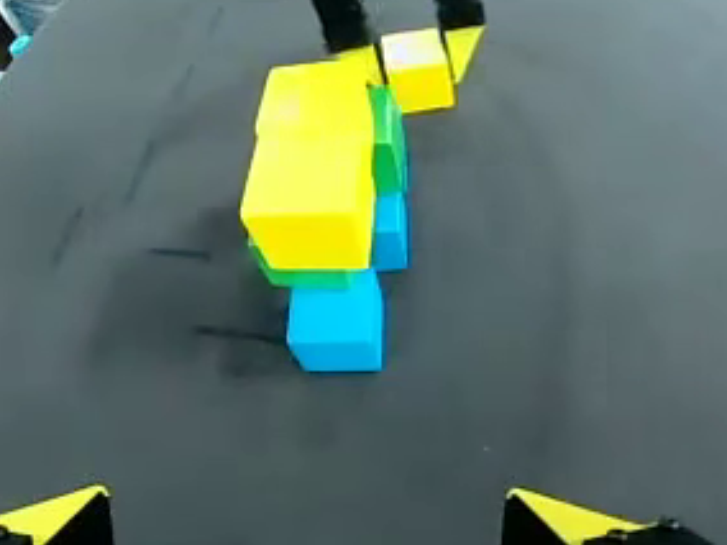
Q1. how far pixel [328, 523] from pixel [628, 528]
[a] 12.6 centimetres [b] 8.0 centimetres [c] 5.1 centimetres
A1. [a]

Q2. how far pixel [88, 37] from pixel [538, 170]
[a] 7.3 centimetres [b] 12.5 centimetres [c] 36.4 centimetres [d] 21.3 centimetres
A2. [c]

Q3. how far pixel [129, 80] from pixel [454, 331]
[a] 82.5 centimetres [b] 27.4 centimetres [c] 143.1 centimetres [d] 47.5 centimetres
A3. [b]

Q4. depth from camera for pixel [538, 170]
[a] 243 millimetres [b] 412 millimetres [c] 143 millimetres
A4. [a]

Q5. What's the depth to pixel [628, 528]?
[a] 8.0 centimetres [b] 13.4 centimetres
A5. [a]

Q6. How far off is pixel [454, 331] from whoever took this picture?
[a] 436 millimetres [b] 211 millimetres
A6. [b]

